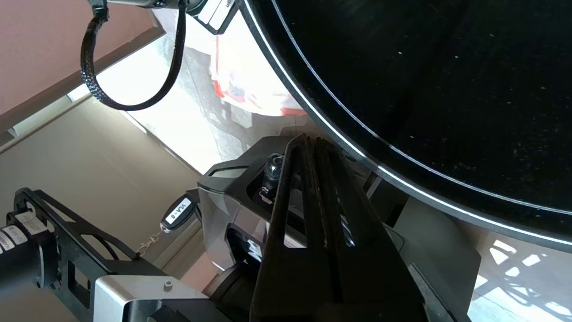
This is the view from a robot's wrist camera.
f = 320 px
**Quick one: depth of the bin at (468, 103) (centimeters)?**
18.4

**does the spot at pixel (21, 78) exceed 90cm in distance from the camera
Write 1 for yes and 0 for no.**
0

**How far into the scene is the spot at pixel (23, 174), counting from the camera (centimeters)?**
113.4

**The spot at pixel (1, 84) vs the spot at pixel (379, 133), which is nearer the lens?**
spot at pixel (379, 133)

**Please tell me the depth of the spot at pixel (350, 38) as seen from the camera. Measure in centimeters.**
19.2

